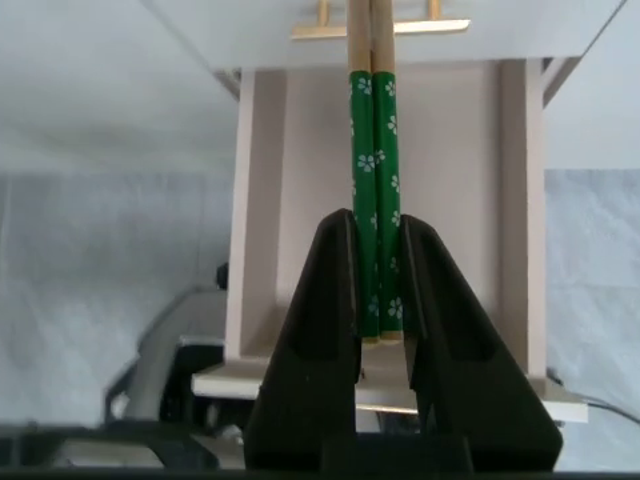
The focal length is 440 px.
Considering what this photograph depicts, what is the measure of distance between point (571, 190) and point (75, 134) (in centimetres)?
95.2

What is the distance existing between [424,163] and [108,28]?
0.404 meters

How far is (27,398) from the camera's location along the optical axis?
1.163 metres

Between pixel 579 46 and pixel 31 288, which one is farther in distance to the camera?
pixel 31 288

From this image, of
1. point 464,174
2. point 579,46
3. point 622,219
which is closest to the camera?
point 579,46

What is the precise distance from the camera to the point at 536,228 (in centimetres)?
45.5

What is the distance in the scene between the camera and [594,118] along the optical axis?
0.584 meters

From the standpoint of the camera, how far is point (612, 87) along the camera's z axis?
49.2cm

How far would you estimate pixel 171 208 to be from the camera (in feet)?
3.537

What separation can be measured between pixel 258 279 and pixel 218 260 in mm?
530

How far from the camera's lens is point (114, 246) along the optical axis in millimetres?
1109

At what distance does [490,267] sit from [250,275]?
0.323m

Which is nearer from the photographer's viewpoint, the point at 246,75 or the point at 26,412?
the point at 246,75

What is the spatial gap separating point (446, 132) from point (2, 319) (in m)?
1.204

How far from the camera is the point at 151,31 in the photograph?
1.362 ft

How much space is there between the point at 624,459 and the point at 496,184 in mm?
724

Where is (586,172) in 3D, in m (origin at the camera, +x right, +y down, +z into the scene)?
(0.568, -0.144, 0.898)

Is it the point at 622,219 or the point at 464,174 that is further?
the point at 622,219

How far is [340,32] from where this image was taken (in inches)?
14.60

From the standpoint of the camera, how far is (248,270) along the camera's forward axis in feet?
1.687

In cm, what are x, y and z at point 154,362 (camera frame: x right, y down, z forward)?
(-30.4, 22.4, 82.0)

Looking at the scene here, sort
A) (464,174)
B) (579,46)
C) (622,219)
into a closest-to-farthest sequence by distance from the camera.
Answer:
(579,46) → (464,174) → (622,219)

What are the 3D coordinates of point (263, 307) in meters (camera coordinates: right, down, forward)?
(-0.074, 0.088, 0.580)
